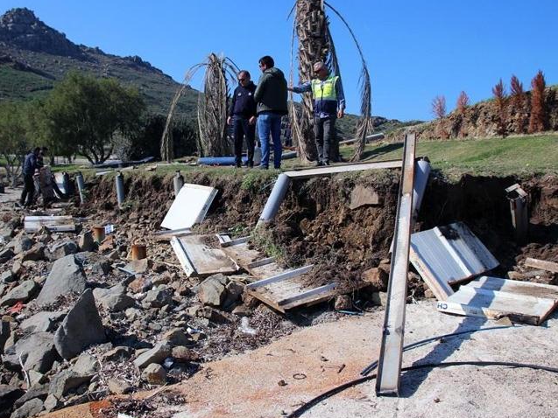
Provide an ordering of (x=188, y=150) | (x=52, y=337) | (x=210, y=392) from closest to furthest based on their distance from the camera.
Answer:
1. (x=210, y=392)
2. (x=52, y=337)
3. (x=188, y=150)

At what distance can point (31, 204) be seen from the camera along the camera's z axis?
47.2ft

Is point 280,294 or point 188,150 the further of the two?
point 188,150

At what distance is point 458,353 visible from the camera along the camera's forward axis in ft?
14.5

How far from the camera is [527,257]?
615 centimetres

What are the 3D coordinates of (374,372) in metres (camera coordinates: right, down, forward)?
(0.76, 1.30, 4.17)

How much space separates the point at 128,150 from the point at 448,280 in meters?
22.6

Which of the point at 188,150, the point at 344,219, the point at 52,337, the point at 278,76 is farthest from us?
the point at 188,150

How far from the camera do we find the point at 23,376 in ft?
17.6

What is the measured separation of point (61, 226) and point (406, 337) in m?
8.61

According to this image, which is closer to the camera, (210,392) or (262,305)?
(210,392)

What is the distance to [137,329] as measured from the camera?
18.6 feet

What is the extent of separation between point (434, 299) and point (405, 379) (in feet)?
6.02

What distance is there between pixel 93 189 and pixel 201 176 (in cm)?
474

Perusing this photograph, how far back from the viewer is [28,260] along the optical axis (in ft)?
30.4

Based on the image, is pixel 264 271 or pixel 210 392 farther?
pixel 264 271

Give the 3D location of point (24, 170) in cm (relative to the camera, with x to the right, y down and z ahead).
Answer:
(-689, -106, 1394)

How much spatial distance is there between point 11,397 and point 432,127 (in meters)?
13.5

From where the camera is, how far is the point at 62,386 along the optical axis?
4.64 meters

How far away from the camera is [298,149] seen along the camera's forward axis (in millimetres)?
11065

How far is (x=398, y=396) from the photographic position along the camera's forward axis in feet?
12.4

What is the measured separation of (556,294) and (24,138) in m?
29.9

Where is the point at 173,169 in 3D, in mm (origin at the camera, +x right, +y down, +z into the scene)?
(-2285, -859, 11155)
